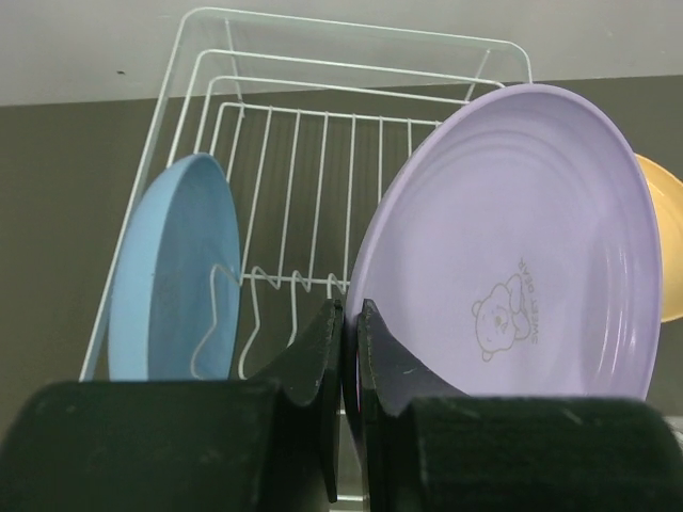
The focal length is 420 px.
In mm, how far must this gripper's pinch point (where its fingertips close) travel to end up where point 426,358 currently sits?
41

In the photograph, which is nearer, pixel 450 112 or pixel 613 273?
pixel 613 273

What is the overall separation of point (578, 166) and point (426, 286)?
0.098 metres

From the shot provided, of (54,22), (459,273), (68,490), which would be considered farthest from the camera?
(54,22)

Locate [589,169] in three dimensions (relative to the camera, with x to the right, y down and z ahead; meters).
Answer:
(0.114, -0.041, 0.195)

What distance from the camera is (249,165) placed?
434mm

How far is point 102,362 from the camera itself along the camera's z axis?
35.0 cm

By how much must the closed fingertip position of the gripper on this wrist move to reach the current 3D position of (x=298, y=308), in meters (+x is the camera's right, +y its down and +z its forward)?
(-0.046, 0.029, 0.235)

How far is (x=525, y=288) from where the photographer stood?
0.197 meters

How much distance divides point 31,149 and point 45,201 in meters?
0.065

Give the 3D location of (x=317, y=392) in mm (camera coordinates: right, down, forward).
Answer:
(-5, 23, 72)

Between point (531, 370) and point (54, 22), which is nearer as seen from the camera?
point (531, 370)

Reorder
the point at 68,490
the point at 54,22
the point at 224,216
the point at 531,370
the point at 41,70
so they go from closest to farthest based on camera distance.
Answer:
1. the point at 68,490
2. the point at 531,370
3. the point at 224,216
4. the point at 54,22
5. the point at 41,70

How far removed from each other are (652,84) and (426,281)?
1.846 feet

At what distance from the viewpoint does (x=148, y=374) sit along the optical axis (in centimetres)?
18.3

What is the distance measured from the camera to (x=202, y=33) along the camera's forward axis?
396mm

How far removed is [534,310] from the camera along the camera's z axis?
202 mm

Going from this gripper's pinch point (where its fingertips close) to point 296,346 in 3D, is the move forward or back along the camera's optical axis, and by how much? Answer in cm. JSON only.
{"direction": "back", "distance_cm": 4.9}

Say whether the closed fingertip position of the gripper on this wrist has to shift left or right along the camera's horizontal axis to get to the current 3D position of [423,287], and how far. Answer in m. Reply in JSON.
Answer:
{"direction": "right", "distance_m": 0.029}

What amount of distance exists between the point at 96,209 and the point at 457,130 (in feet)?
1.246

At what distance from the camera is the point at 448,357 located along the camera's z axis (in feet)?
0.570

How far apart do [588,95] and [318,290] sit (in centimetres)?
42.0

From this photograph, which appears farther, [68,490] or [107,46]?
[107,46]

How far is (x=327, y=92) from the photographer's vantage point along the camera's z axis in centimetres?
47.6

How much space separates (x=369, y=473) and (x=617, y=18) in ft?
1.844

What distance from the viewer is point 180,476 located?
0.098 ft

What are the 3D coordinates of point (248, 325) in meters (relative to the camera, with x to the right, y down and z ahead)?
(-0.089, 0.062, 0.374)
